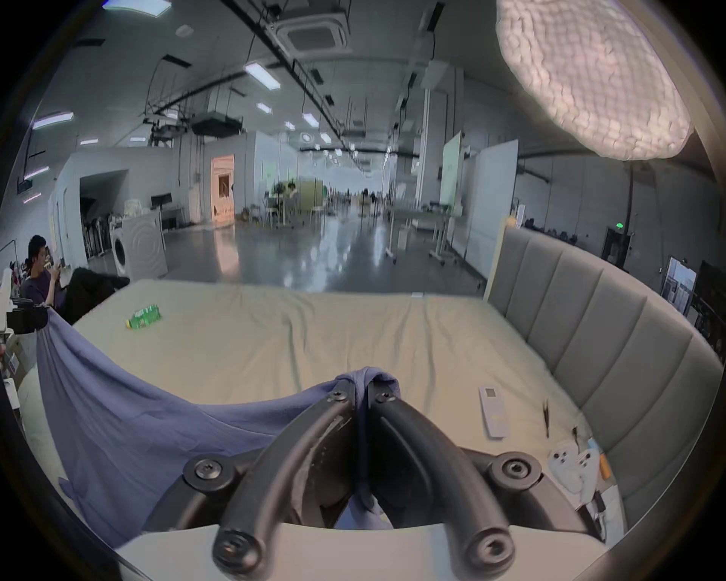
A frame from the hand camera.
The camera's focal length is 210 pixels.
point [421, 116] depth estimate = 504.5 centimetres
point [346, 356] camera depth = 54.5 centimetres
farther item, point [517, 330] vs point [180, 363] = point [517, 330]
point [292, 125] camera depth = 564.8 centimetres
